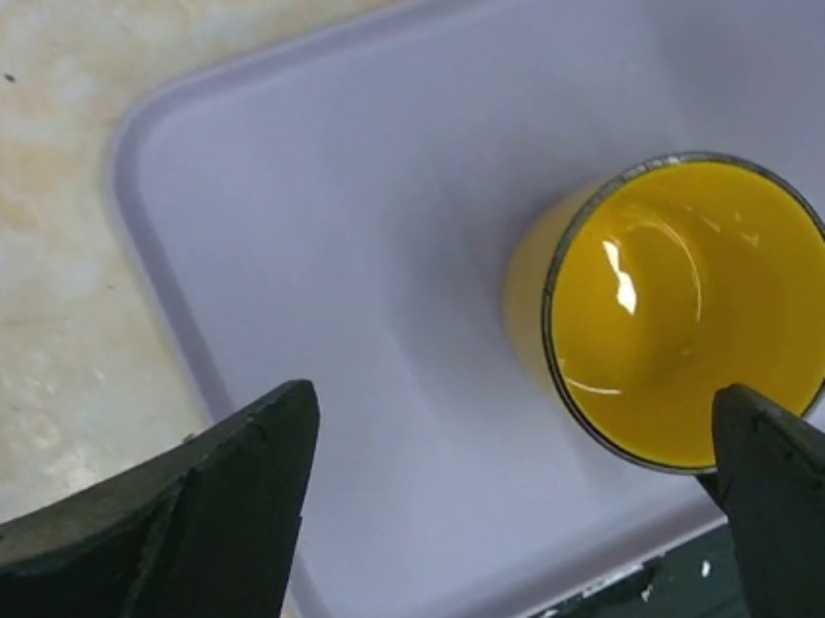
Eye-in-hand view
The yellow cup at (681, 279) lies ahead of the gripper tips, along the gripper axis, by 11 centimetres.
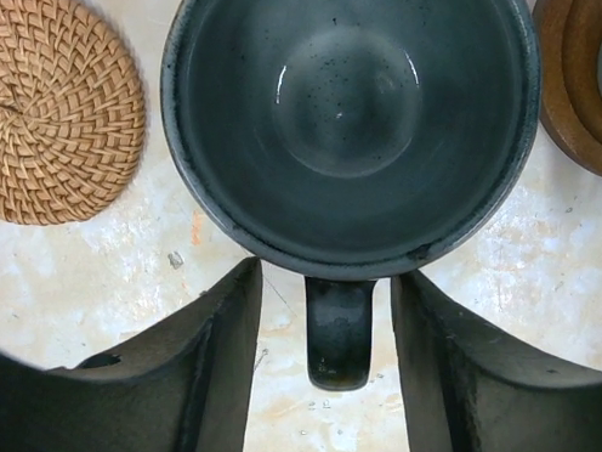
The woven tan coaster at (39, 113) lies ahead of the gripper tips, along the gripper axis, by 7 centimetres.
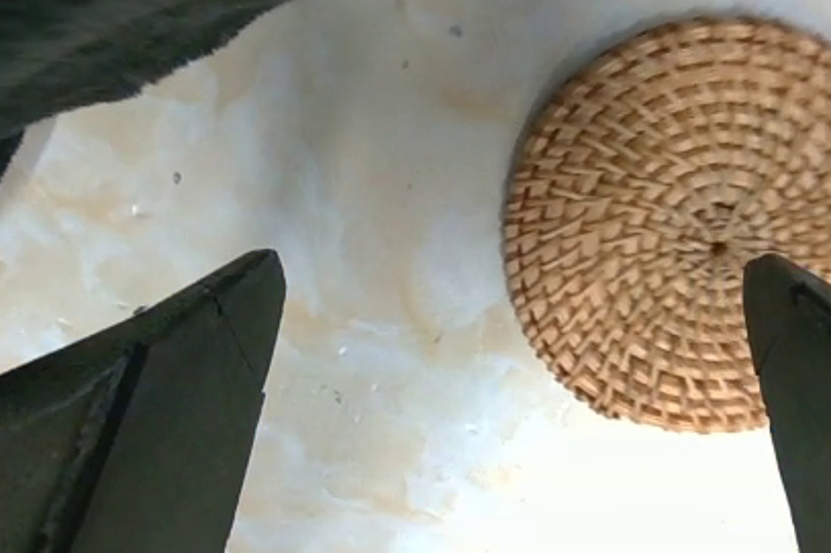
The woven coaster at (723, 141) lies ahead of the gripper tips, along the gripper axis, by 5 centimetres.
